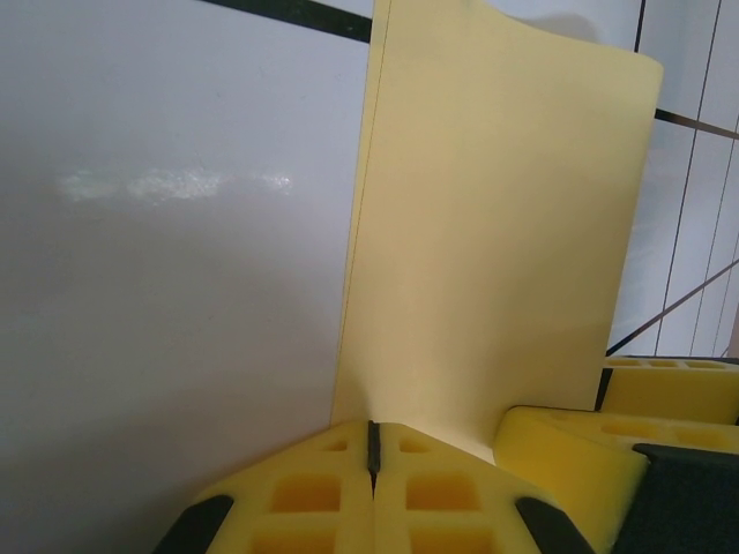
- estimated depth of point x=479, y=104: 9.8 cm
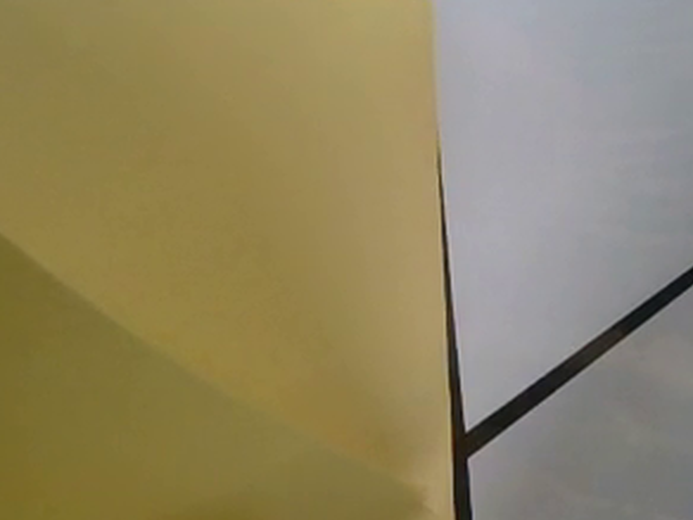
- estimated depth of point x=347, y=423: 10.9 cm
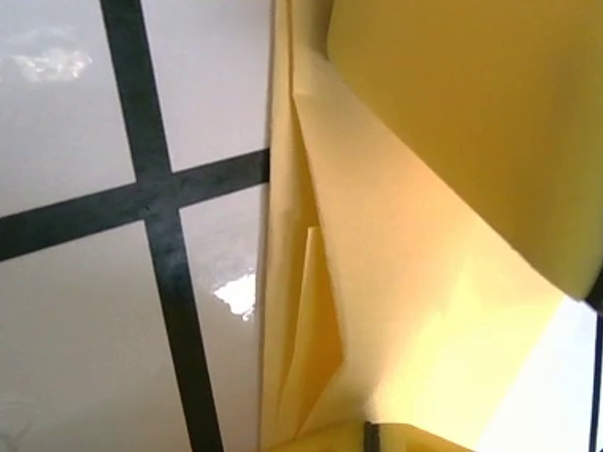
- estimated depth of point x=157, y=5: 6.3 cm
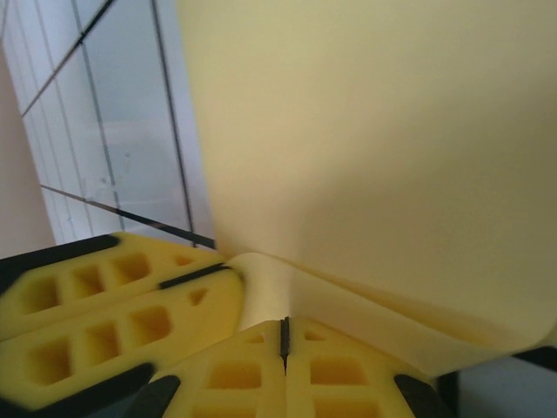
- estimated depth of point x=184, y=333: 8.9 cm
